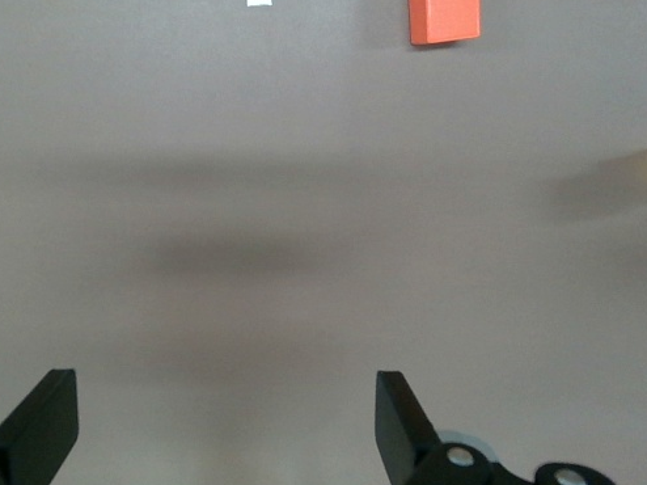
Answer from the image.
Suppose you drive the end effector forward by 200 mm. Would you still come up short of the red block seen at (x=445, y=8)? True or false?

True.

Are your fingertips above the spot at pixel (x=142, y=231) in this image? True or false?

False.

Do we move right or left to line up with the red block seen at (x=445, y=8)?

Right.

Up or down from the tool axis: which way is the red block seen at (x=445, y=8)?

Up.

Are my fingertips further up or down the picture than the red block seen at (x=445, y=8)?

Down.

